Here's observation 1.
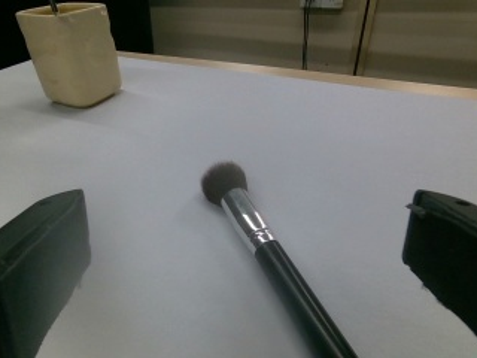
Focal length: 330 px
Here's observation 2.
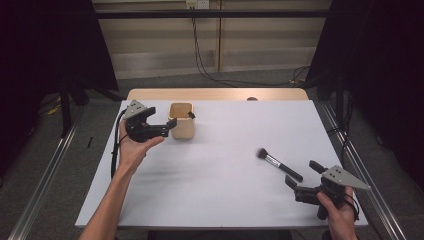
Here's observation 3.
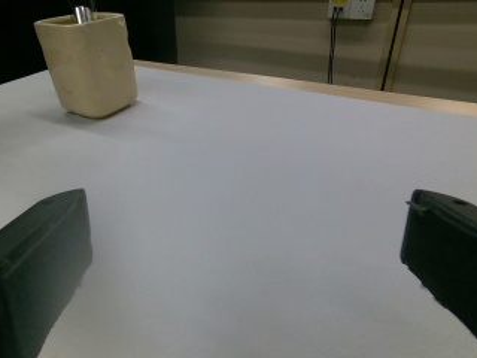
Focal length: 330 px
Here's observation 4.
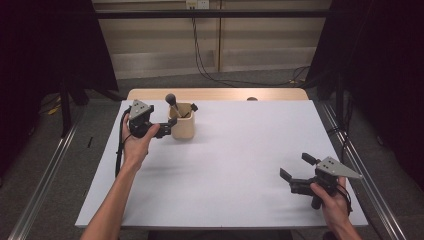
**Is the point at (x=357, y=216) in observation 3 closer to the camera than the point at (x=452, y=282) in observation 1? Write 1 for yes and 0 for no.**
0

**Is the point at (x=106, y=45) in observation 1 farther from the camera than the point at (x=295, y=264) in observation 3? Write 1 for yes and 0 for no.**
1

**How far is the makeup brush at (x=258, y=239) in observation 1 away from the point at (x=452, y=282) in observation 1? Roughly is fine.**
12 centimetres

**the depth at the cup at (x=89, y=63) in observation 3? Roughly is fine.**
35 centimetres

